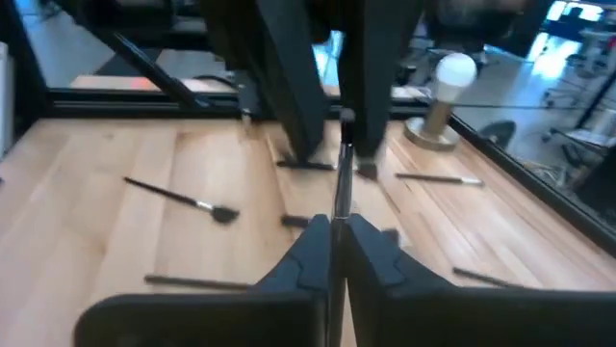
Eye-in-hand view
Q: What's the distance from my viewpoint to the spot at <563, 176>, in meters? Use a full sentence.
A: Looking through the camera, the spot at <563, 176> is about 2.196 m away.
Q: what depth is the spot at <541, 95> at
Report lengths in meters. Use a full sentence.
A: The spot at <541, 95> lies at roughly 3.647 m from the camera.
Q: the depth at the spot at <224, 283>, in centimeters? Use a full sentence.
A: The spot at <224, 283> has a depth from the camera of 28.3 cm.
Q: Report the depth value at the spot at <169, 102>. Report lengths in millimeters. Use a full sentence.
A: The depth of the spot at <169, 102> is 518 mm.
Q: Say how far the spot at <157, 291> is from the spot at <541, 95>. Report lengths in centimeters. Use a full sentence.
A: The direct distance between the spot at <157, 291> and the spot at <541, 95> works out to 458.2 cm.
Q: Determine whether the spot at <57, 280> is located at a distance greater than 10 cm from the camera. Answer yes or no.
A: Yes.
